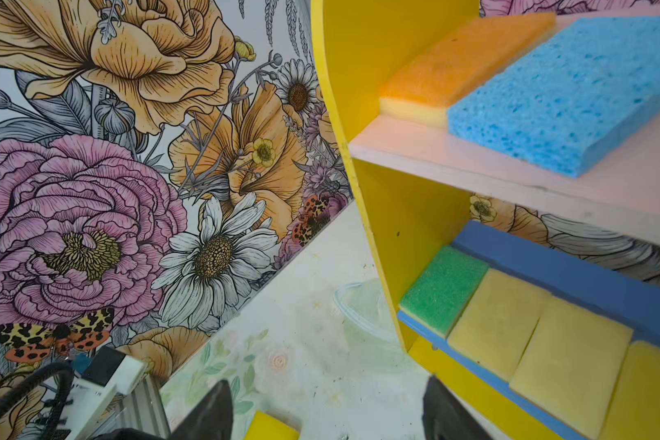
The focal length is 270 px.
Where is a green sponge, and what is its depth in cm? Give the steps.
Pixel: (434, 300)
Edges: (420, 322), (464, 254)
Apparent size = sqrt((464 - 420)^2 + (322 - 254)^2) = 81 px
Actual size: about 11.4 cm
Distance from the camera = focal length * actual size / apparent size = 270 * 11.4 / 81 = 38.0 cm
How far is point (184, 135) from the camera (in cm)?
50.9
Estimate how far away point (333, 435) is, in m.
0.449
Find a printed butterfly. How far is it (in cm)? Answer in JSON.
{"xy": [30, 340], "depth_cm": 47.4}
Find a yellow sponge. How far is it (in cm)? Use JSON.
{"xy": [649, 409], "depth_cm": 23.8}
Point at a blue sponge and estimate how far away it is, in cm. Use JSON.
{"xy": [578, 94], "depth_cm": 13.7}
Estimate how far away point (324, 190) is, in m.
0.784
